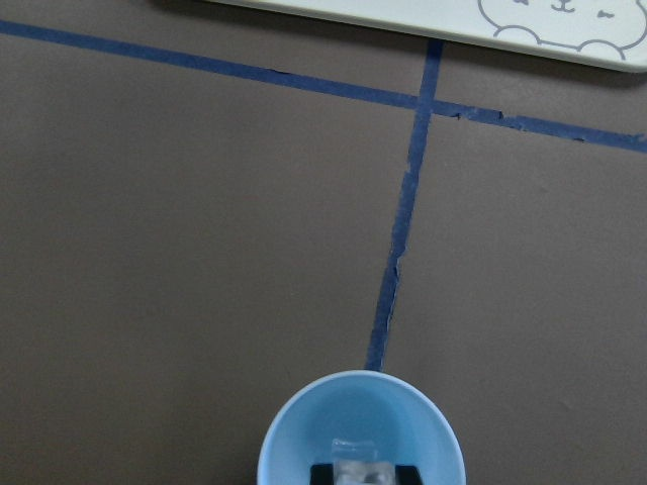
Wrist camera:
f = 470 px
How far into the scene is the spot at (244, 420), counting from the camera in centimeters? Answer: 25.7
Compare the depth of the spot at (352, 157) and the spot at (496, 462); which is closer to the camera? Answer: spot at (496, 462)
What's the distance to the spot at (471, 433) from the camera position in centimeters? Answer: 25.3
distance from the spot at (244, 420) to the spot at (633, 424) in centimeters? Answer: 21.2
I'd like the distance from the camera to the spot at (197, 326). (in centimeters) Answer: 27.0
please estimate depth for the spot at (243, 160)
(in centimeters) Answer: 29.2
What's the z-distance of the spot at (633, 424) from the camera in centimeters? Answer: 25.3
